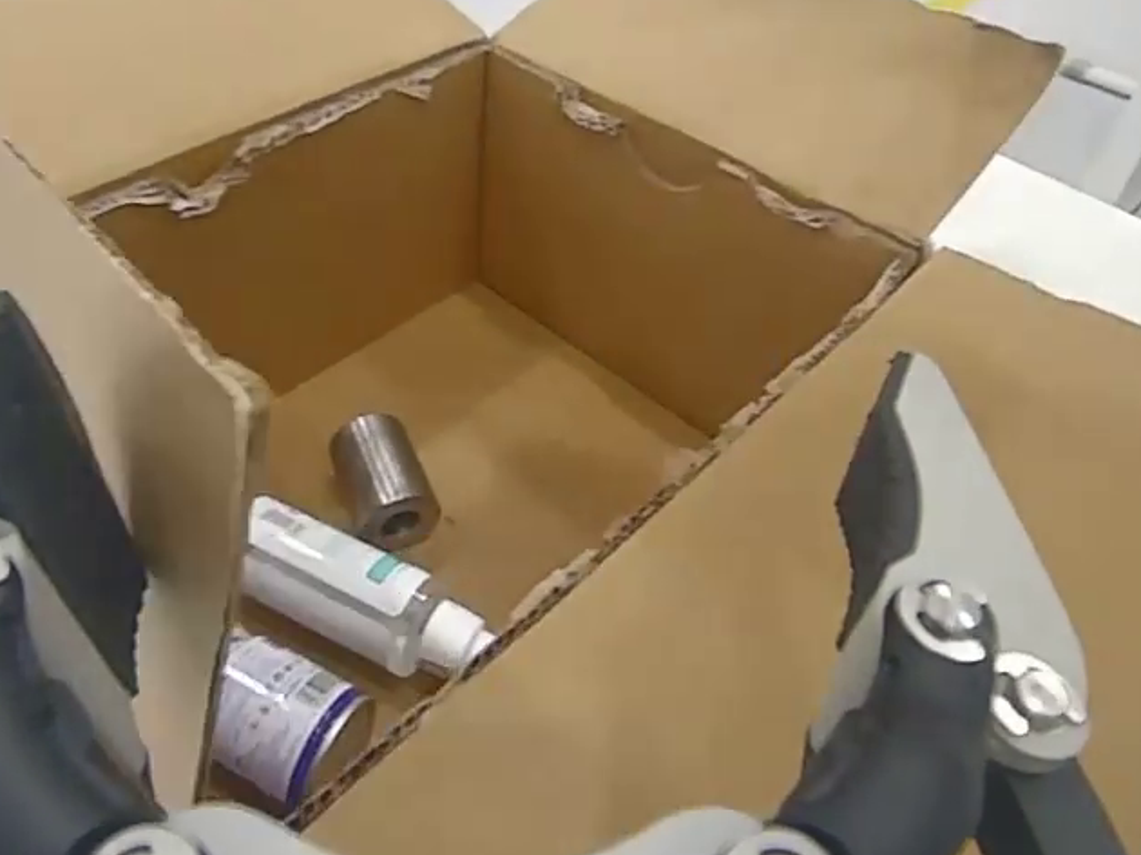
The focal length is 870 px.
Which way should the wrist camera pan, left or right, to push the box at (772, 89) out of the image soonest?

Left

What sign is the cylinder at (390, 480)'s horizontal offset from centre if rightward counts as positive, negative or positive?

Negative

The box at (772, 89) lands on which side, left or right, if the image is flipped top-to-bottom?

Right

